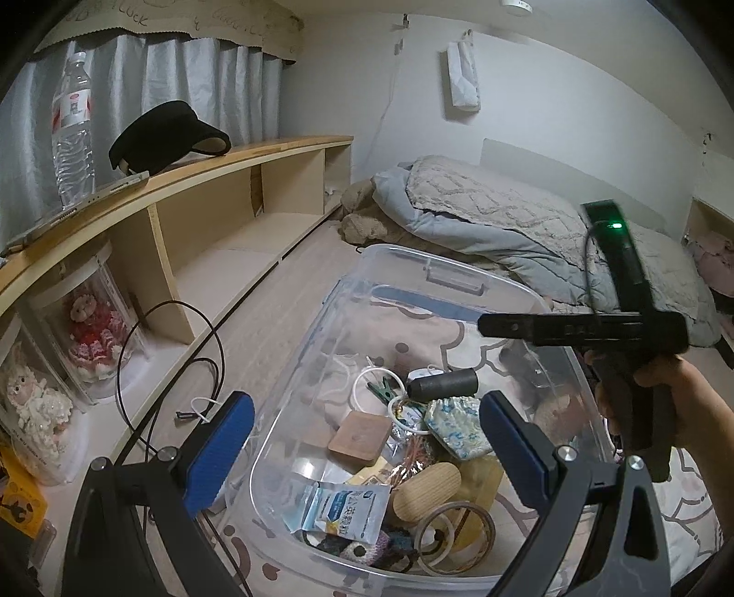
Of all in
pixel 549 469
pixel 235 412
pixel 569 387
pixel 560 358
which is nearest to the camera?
pixel 549 469

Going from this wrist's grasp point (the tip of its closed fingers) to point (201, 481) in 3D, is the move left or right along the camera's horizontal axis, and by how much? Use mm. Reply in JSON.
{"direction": "left", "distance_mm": 51}

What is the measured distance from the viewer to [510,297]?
0.374 meters

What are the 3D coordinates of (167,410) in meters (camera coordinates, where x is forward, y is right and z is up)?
(0.345, -0.310, -0.150)

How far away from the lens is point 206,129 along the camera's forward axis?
31.5 cm

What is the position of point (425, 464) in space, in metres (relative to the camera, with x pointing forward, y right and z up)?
(0.308, 0.076, -0.183)

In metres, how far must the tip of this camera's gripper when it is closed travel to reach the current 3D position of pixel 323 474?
0.244

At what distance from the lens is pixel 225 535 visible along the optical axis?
21.1cm

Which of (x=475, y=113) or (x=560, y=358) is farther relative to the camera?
(x=475, y=113)

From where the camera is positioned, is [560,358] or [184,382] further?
[184,382]

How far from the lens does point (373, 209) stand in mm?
821

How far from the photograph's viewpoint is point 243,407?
0.100 m

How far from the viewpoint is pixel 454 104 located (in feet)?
2.696

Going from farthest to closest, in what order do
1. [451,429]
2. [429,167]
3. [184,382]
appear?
1. [429,167]
2. [184,382]
3. [451,429]

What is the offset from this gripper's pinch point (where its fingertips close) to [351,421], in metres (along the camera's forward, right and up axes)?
(0.228, -0.017, -0.107)

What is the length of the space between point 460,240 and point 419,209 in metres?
0.150

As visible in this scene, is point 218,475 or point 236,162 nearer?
point 218,475

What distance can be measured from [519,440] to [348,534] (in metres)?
0.229

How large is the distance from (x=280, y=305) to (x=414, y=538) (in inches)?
19.59

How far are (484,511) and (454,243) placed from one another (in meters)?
0.697

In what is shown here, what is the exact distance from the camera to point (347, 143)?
107.4 cm

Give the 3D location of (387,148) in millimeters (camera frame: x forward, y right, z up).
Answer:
(1071, 101, 724)

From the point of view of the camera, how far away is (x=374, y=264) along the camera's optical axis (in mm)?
358

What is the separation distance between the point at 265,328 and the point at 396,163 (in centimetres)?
96.2

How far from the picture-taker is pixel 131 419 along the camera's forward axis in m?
0.286

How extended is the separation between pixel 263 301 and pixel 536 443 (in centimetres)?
59.3

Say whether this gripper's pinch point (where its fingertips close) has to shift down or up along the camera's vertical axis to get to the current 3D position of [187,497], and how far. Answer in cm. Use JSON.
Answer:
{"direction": "down", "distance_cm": 1.8}
